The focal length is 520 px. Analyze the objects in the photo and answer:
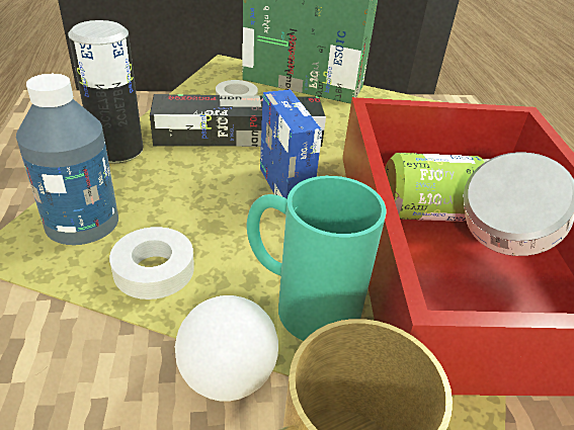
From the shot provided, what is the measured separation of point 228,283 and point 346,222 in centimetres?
11.4

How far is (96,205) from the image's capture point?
43.5cm

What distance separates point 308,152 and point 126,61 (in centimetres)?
19.5

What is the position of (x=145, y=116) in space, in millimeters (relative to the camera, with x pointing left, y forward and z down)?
(172, 628, -119)

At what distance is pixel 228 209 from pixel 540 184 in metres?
0.28

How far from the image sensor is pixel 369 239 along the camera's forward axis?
0.33 meters

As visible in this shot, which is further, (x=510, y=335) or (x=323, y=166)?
(x=323, y=166)

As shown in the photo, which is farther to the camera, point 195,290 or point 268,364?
point 195,290

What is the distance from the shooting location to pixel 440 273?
44.6 centimetres

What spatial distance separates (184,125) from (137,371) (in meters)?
0.29

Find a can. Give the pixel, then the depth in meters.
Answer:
(108, 85), 0.489 meters

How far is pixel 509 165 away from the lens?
427 millimetres

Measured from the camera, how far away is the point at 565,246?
1.538 feet

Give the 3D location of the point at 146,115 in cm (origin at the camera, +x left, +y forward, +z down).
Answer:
(17.1, 63.0, -12.1)

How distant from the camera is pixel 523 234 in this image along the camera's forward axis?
393mm

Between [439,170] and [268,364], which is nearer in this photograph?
[268,364]

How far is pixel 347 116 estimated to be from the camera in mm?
664

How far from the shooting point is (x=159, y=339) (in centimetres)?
38.0

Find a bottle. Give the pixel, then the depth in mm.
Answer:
(67, 164), 399 mm

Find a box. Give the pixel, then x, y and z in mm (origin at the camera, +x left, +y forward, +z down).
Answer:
(215, 119), at (79, 565, -104)
